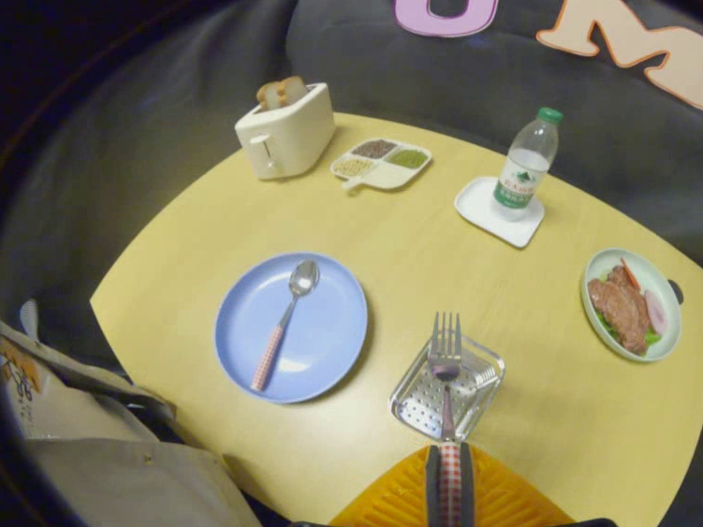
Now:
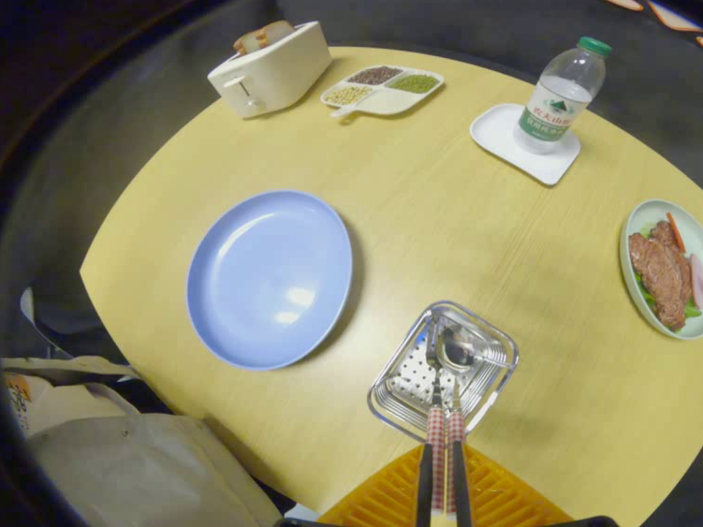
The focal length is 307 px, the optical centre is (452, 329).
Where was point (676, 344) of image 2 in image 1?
[643, 366]
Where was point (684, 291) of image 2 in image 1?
[642, 321]
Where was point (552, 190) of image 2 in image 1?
[523, 252]
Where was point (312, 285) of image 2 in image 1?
[328, 333]
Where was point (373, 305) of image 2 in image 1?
[382, 353]
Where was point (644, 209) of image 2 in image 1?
[600, 258]
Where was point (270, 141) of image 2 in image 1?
[285, 208]
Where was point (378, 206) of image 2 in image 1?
[383, 269]
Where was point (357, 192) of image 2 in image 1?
[365, 257]
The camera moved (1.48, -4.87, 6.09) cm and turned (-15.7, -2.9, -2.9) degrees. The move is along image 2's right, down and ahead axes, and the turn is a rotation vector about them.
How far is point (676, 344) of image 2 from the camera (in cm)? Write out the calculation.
Same point in image 1: (643, 366)
Lens distortion: too large to triangulate
Depth by eye ≈ 32.4 cm
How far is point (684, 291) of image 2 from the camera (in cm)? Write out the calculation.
Same point in image 1: (642, 321)
Lens distortion: too large to triangulate
Depth by eye ≈ 29.4 cm
